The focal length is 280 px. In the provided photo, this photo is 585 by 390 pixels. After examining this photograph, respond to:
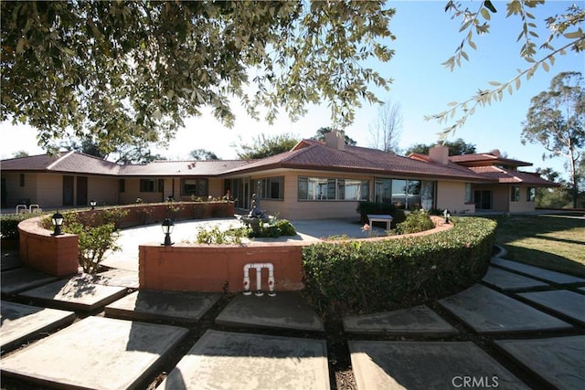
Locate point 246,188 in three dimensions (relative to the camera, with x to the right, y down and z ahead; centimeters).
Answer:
(-317, -44, 1950)

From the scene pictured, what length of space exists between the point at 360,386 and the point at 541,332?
2.38 m

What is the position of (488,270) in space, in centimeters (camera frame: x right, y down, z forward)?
(373, 144, 540)

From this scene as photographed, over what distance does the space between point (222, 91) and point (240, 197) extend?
16.8m

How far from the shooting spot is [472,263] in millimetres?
4344

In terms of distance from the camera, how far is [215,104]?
11.2 ft

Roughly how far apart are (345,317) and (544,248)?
8.04 metres

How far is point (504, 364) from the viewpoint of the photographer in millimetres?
2566

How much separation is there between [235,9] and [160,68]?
113 cm

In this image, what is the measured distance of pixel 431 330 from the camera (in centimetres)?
303

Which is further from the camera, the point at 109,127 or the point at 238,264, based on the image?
the point at 109,127

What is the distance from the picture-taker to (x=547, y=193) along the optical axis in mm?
36781

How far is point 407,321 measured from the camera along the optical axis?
323cm

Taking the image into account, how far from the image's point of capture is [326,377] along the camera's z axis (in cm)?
230

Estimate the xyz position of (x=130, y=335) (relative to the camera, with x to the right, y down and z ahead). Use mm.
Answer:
(-1646, 1428, 2883)

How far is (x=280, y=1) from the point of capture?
2.82m

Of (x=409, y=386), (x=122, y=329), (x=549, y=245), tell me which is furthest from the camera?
(x=549, y=245)

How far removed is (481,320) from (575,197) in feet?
140

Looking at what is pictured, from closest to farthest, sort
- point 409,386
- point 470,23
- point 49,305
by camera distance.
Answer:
point 470,23 < point 409,386 < point 49,305

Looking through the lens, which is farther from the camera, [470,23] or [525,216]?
[525,216]

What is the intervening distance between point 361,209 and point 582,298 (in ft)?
29.1

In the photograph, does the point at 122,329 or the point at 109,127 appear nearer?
the point at 122,329

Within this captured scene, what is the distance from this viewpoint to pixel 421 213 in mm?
8828
